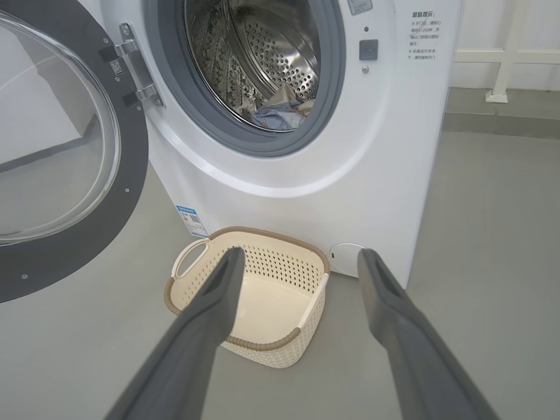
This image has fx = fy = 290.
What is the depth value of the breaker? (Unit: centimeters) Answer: Not in frame.
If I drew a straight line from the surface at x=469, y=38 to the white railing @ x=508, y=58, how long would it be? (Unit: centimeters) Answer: 16.0
